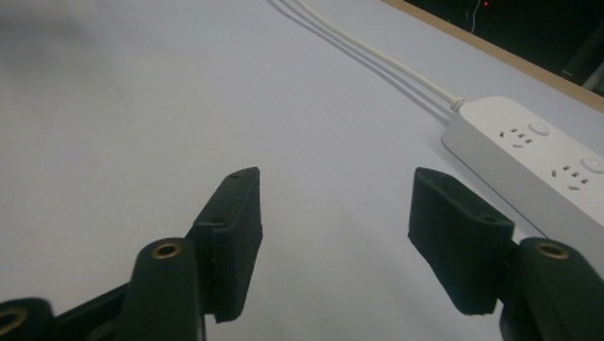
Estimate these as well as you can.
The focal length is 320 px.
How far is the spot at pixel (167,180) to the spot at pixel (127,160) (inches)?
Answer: 1.3 in.
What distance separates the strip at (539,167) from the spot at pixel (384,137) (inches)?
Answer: 4.2 in.
